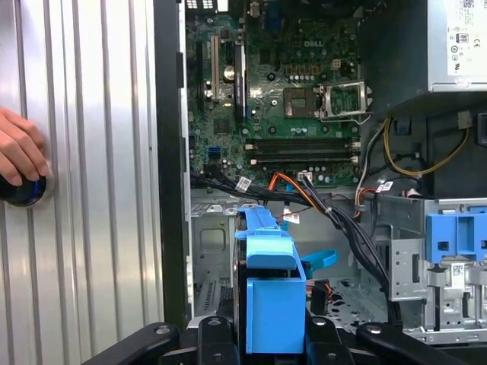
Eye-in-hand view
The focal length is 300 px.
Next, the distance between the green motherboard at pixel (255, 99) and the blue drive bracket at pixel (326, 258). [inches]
9.8

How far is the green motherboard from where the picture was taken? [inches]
16.7

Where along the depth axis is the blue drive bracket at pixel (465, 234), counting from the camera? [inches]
11.3

